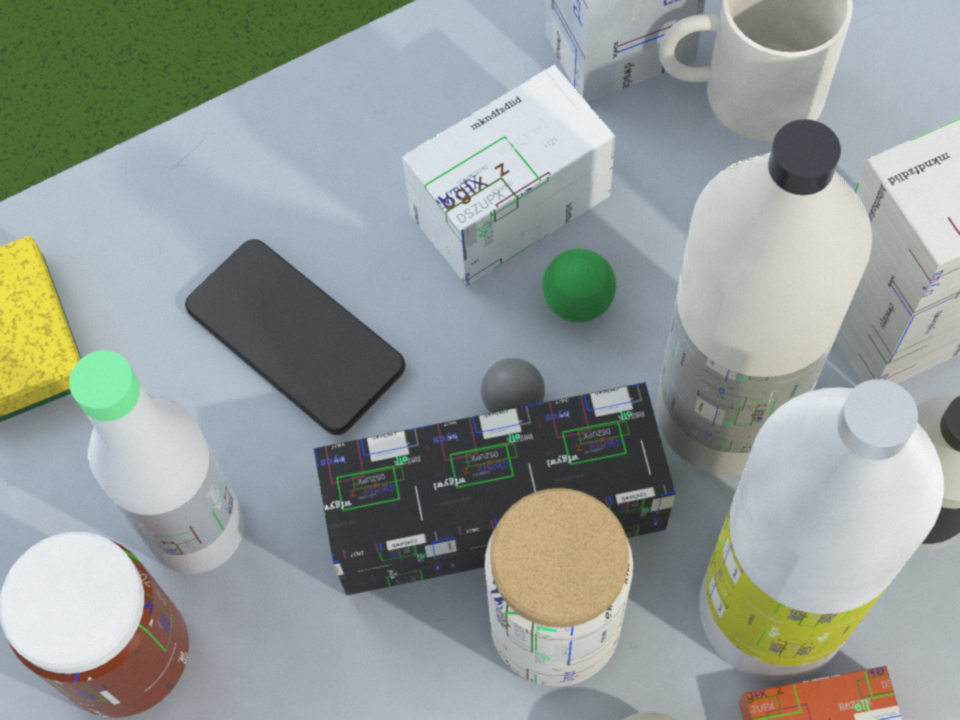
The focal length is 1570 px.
The estimated depth of the bottle at pixel 819,527 from the camera is 690 millimeters.
The estimated depth of the box at pixel 477,474 from the camera is 894 millimeters.
The estimated depth of the ball at pixel 512,385 from the camera is 950 millimeters.
The estimated depth of the point at 792,39 from the camera is 1074 millimeters.
The estimated depth of the point at 537,390 from the camera is 956 millimeters.
The estimated depth of the point at 115,564 from the camera is 825 millimeters.
The actual distance between the box at pixel 477,474 and the ball at pixel 512,385 is close to 77 millimeters.
From the viewpoint of this photo, the point at 668,2 is 1005 millimeters away.
